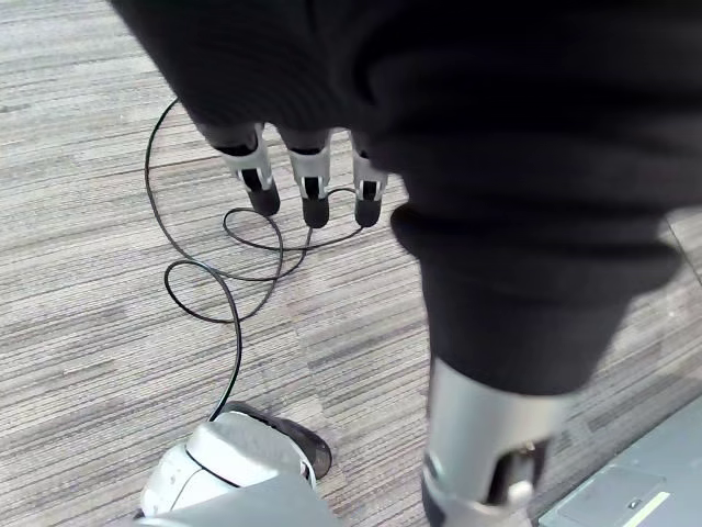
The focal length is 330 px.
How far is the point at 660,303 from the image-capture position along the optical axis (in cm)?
74.7

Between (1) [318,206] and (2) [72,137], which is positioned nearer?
(1) [318,206]

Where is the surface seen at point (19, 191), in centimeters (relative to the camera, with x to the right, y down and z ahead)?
(-55.9, -13.9, 53.4)

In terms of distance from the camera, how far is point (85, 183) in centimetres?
55.8

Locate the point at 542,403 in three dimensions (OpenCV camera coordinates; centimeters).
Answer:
(3.6, 2.5, 6.5)

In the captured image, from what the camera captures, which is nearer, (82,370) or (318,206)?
(318,206)

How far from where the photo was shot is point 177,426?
0.494 m

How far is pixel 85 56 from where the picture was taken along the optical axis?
0.615 m

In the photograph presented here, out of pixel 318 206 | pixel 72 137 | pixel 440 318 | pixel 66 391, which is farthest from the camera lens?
pixel 72 137

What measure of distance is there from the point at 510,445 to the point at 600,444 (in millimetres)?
749

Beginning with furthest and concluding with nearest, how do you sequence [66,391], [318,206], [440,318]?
[66,391] > [318,206] > [440,318]

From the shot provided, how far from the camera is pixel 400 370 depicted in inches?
23.00

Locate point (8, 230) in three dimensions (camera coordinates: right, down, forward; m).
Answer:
(-0.559, -0.074, 0.517)

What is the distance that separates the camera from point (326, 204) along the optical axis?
0.549 ft

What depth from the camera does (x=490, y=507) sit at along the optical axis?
0.267 ft

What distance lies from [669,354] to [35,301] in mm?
1193

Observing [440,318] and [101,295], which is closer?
[440,318]

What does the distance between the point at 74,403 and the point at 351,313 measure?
1.412 feet

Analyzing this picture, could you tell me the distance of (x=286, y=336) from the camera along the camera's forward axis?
562mm

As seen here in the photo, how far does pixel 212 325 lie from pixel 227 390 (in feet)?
0.350

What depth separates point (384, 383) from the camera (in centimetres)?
57.2

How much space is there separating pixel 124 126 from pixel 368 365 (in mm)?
613

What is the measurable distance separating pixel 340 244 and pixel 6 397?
545 mm
